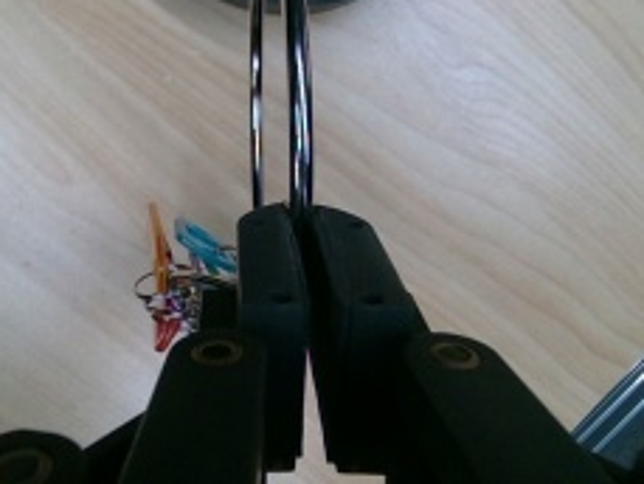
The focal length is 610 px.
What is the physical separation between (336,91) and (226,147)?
0.178 feet

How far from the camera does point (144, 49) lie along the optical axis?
24.8cm

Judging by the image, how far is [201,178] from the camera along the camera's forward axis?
10.43 inches

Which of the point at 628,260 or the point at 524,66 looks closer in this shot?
the point at 524,66

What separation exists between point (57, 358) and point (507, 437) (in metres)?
0.25

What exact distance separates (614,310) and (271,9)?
0.751 feet

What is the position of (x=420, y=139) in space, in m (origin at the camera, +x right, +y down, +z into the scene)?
(0.044, -0.047, 0.286)

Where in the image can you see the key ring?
(279, 54)

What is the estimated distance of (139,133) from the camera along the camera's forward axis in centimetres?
25.4

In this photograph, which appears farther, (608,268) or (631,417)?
(631,417)

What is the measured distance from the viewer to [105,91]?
24.7 centimetres

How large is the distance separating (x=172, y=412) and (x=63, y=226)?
0.713 feet

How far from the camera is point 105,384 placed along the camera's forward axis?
0.27 m

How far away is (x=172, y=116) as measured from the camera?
0.841 feet

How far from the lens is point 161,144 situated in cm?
25.8

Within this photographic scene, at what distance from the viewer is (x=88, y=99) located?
246 millimetres

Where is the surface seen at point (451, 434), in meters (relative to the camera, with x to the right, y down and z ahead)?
(0.012, 0.019, 0.061)
